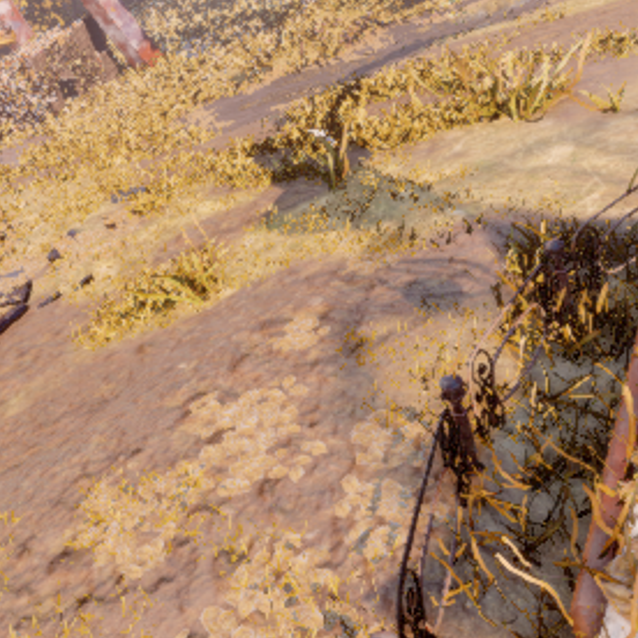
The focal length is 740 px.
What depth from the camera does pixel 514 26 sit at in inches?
764

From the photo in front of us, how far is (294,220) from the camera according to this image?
36.4 feet

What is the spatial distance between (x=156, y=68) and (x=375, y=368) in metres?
30.7

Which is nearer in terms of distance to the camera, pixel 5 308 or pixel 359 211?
pixel 359 211

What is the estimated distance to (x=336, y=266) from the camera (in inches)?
370

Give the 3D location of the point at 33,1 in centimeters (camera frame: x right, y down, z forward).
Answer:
(-2281, -2544, 5344)

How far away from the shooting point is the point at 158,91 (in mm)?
29675

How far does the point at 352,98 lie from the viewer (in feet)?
54.9

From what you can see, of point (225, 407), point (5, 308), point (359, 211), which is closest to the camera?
point (225, 407)

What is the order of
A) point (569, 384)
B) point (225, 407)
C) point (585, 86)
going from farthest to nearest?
point (585, 86), point (225, 407), point (569, 384)

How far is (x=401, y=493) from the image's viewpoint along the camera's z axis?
5521mm

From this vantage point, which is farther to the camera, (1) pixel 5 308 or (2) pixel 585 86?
(2) pixel 585 86

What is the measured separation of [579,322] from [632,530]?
2.63 metres

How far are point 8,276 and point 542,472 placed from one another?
11189mm

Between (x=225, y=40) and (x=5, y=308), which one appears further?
(x=225, y=40)

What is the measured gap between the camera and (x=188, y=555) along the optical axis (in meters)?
5.51

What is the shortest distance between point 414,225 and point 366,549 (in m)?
5.37

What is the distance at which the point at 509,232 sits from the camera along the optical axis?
869 centimetres

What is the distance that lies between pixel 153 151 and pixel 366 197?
10.4 m

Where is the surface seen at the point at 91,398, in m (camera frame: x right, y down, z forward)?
(-2.69, 0.91, 8.59)

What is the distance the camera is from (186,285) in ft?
32.3

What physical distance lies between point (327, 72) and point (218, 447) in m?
20.4

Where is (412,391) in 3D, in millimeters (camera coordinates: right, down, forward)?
(721, 552, 6570)
